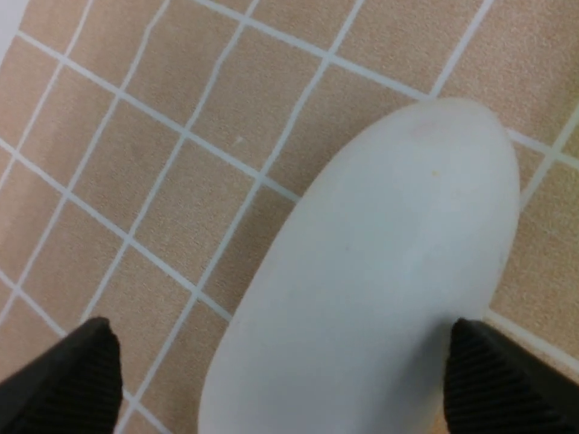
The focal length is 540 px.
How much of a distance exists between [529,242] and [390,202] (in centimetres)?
5.9

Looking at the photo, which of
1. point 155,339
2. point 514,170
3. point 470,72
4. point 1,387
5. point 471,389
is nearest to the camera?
point 1,387

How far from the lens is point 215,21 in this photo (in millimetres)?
218

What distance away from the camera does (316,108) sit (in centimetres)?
19.4

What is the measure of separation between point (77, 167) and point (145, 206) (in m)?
0.04

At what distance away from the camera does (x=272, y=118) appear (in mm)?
201

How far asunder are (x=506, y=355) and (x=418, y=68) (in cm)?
11.1

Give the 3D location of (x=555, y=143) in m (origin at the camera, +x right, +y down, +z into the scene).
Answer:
(0.076, -0.021, 0.160)

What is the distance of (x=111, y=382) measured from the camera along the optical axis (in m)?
0.11

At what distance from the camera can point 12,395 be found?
8.2cm

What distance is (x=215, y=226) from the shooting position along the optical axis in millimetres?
204

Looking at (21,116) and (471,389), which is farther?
(21,116)

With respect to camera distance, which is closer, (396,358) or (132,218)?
(396,358)

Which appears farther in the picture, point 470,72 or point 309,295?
point 470,72

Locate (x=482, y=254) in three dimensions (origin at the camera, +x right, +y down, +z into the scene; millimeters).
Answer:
(45, 9, 128)

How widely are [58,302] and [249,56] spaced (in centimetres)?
13.1

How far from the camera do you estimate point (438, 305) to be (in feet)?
0.40

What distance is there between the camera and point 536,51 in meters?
0.17

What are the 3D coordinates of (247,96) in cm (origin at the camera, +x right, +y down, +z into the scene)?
(-1.6, -4.6, 20.7)

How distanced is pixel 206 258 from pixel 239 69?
0.242ft

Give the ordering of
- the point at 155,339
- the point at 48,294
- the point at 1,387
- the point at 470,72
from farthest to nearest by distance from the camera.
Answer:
the point at 48,294 > the point at 155,339 > the point at 470,72 > the point at 1,387

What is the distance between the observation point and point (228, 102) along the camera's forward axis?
0.687ft

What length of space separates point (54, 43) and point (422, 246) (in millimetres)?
212
